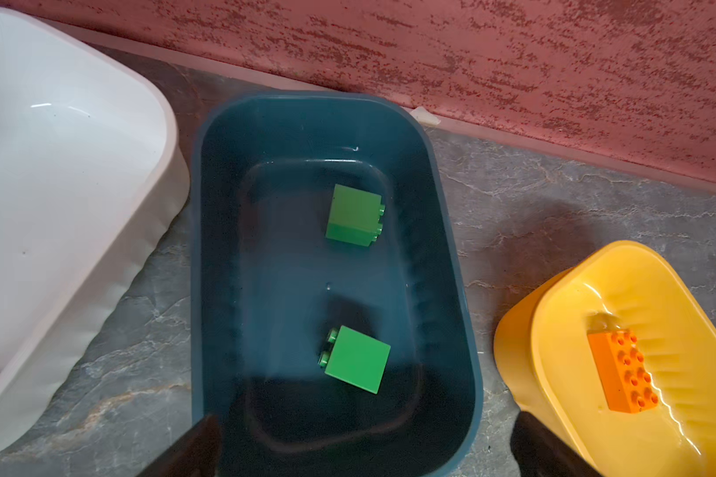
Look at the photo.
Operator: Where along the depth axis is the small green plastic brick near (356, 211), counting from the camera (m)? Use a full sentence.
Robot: Relative to the camera, the small green plastic brick near (356, 211) sits at a depth of 0.232 meters.
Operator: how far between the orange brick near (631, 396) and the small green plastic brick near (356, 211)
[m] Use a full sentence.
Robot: Measured in 3D, the distance from the orange brick near (631, 396) to the small green plastic brick near (356, 211) is 0.277 meters.
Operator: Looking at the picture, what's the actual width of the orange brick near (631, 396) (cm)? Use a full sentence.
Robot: The orange brick near (631, 396) is roughly 4.0 centimeters across.
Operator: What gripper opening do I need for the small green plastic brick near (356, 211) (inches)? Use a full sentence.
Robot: Edge to edge, the small green plastic brick near (356, 211) spans 1.6 inches.
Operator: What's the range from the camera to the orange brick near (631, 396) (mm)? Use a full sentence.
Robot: The orange brick near (631, 396) sits 254 millimeters from the camera.
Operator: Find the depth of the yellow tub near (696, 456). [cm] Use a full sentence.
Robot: The depth of the yellow tub near (696, 456) is 27.2 centimeters.
